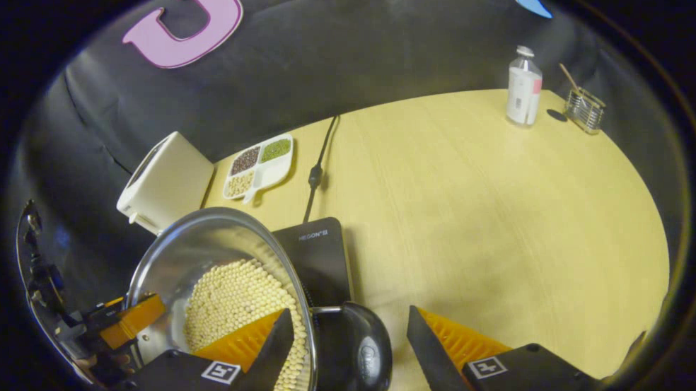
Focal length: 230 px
Query: How far off is the point at (526, 201) from whoever took this picture?
Result: Estimated at 0.245 m.
Query: what is distance of the point at (479, 277) to the camera
Result: Somewhere near 0.209 m.
Query: Taking the point at (472, 353) as the closer one, how much farther is the point at (326, 111)?
Result: Estimated 0.417 m.
Query: What's the z-distance of the point at (215, 213) from the camera?
Result: Roughly 0.195 m.
